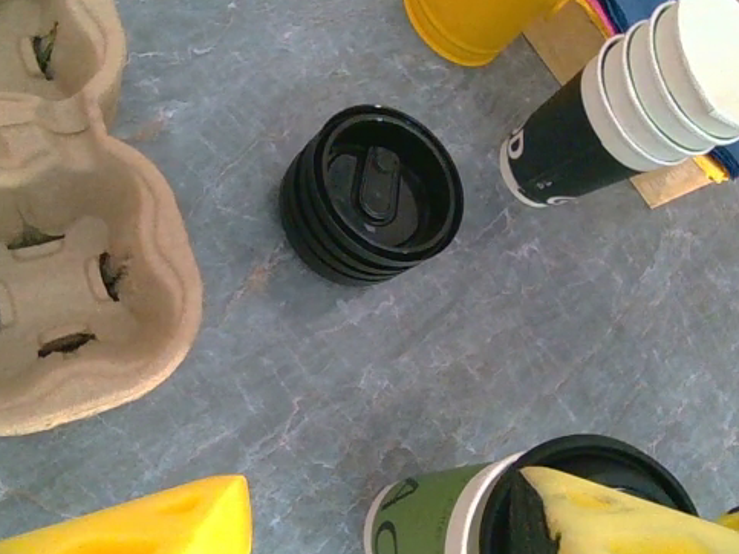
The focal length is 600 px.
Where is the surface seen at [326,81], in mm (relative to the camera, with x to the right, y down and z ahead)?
(-28, -129, 397)

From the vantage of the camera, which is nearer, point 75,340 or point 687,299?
point 75,340

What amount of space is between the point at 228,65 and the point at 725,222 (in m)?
0.481

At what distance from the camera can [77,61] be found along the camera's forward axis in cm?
25.5

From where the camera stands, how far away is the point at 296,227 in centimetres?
32.1

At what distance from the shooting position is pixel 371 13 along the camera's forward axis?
1.419 ft

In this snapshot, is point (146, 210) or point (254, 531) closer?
point (146, 210)

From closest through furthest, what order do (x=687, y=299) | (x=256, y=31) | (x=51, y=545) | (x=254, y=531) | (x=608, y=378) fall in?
(x=51, y=545) < (x=254, y=531) < (x=256, y=31) < (x=608, y=378) < (x=687, y=299)

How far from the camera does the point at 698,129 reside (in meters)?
0.321

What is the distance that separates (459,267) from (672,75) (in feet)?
0.550

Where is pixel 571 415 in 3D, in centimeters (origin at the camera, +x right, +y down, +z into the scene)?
(14.1, 9.7, 41.7)

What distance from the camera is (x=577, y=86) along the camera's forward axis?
0.371m

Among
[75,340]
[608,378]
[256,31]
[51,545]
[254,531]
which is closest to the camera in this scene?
[51,545]

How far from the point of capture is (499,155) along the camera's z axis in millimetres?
449

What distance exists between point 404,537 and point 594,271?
0.277 m

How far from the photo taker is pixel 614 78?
0.343 metres

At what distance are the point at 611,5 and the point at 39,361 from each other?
440mm

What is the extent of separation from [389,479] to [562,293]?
7.73 inches

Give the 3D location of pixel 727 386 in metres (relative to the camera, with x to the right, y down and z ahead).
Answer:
(0.304, 0.093, 0.506)

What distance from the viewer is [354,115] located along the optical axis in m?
0.318

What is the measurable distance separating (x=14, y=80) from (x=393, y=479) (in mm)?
277

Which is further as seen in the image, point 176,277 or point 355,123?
point 355,123

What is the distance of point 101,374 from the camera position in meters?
0.216
